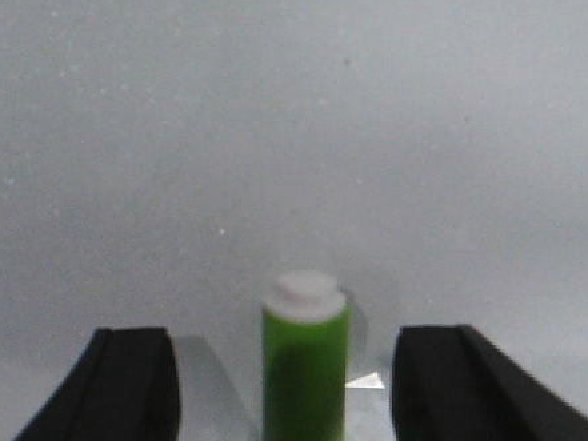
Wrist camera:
Can you tell how far the surface at column 302, row 215 is from the camera in mm? Roughly is fine. Answer: 121
Depth of the surface at column 63, row 115 from the viewer in mm? Roughly is fine. Answer: 115
At what distance from the camera does the surface at column 43, row 51 appear in mm? Roughly is fine. Answer: 113
